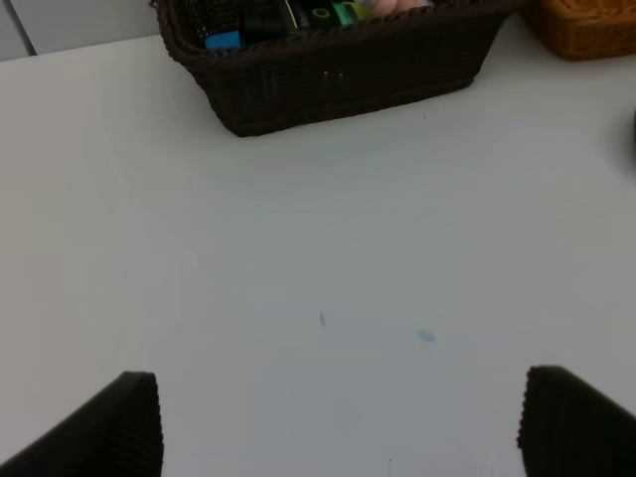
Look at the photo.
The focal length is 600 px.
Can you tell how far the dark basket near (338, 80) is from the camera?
Around 48.4 cm
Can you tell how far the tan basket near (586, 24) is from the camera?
Around 53.0 cm
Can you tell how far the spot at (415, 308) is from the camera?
Around 40.3 cm
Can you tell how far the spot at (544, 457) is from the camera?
Around 11.1 cm
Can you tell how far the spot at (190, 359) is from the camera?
Around 38.4 cm
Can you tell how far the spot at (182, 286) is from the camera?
Around 42.2 cm
